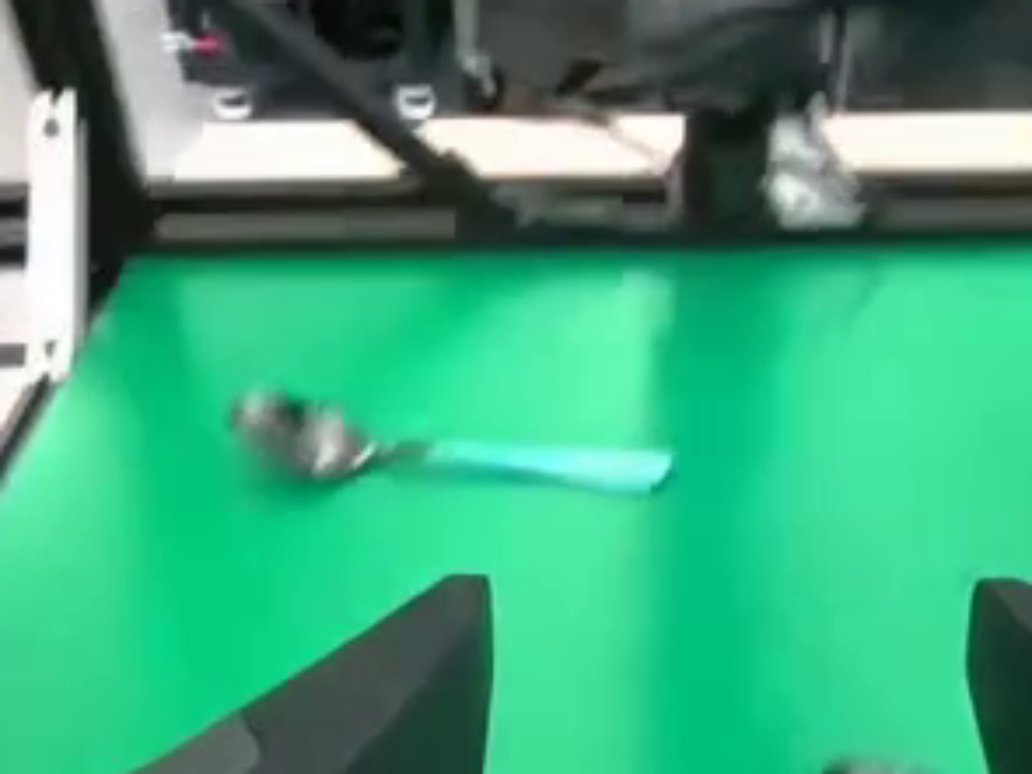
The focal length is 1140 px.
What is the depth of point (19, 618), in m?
0.448
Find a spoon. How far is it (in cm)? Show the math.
Position in the image: (292, 429)
Endpoints: (236, 428), (648, 490)
Size in pixels = √((648 - 236)² + (490 - 428)²) = 417 px
Real size ≈ 18.5 cm
Depth = focal length · real size / size in pixels = 1140 · 18.5 / 417 = 50.6 cm
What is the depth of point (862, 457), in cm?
53.5
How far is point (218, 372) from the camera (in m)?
0.574
